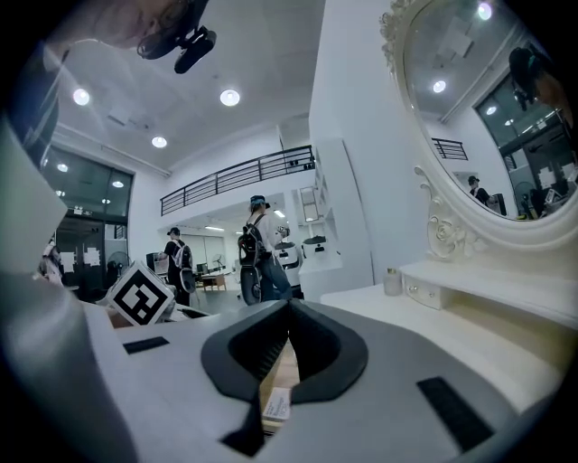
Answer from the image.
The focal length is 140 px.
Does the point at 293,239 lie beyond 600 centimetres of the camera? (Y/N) N
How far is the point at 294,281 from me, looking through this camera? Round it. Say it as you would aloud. two hundred forty-three centimetres
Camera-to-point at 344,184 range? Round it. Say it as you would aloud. one hundred four centimetres
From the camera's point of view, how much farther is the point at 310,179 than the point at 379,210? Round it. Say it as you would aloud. two hundred forty-four centimetres
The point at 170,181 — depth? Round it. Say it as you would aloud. four hundred twenty-six centimetres
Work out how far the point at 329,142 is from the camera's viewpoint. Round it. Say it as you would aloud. one hundred nine centimetres
